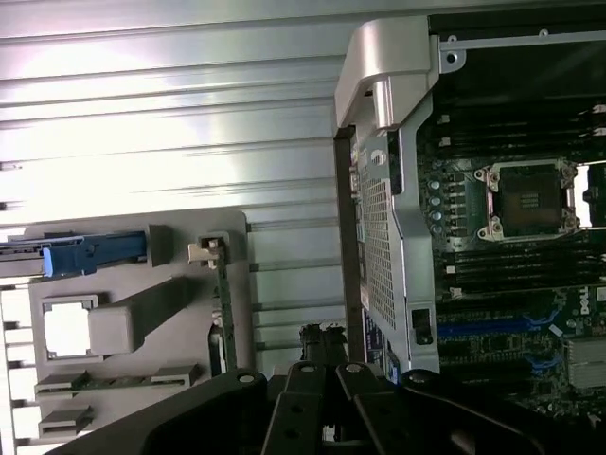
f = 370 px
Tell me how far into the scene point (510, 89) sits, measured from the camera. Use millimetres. 311
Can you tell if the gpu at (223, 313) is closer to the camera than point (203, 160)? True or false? true
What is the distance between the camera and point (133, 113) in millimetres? 364
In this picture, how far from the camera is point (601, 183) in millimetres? 350
